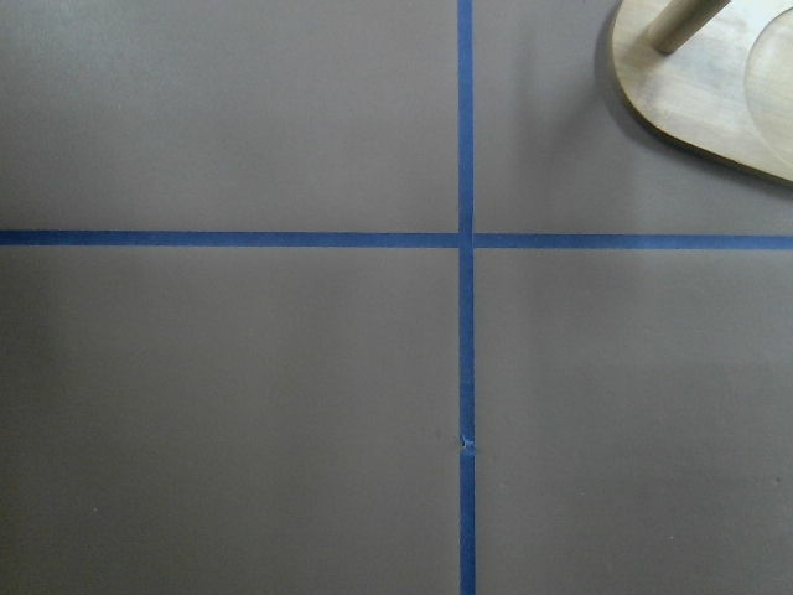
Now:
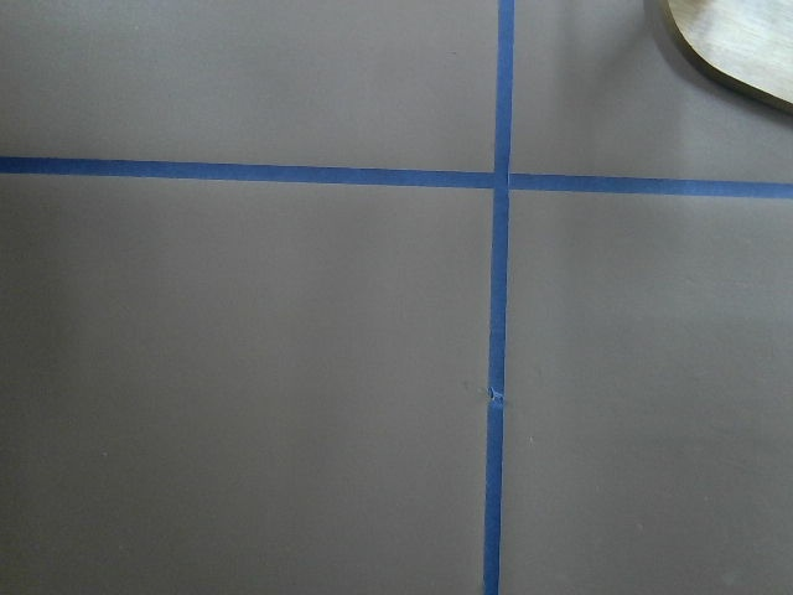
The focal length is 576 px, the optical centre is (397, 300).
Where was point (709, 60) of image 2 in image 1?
[656, 123]
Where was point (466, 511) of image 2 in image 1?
[441, 556]
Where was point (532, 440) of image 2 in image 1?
[502, 486]
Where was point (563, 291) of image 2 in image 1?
[527, 343]
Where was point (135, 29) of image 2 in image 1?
[119, 108]
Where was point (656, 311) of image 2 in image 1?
[616, 360]
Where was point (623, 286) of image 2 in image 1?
[584, 337]
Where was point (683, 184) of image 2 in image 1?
[637, 238]
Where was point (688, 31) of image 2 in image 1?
[636, 98]
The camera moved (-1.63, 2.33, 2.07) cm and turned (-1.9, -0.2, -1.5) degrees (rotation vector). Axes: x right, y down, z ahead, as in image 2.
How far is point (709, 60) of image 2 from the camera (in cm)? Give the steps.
Match in image 1: (656, 123)
Lens distortion: small
With the camera's turn undone = (656, 123) rotated by (1.9, 0.2, 1.5) degrees = (666, 109)
Shift in y = 109 - 60 = 49 px
Pixels from centre = 109 - 300 = -191 px
Depth = (focal length × move down - pixels from centre × move ahead) / shift = (576 × 2.33 - (-191) × 2.07) / 49 = (1342.08 - (-395.37)) / 49 = 1737.45 / 49 = 35.5 cm
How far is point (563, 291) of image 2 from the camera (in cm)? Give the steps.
Match in image 1: (527, 343)
Lens distortion: small
With the camera's turn undone = (527, 343) rotated by (1.9, 0.2, 1.5) degrees = (528, 327)
Shift in y = 327 - 291 = 36 px
Pixels from centre = 327 - 300 = 27 px
Depth = (focal length × move down - pixels from centre × move ahead) / shift = (576 × 2.33 - 27 × 2.07) / 36 = (1342.08 - 55.89) / 36 = 1286.19 / 36 = 35.7 cm
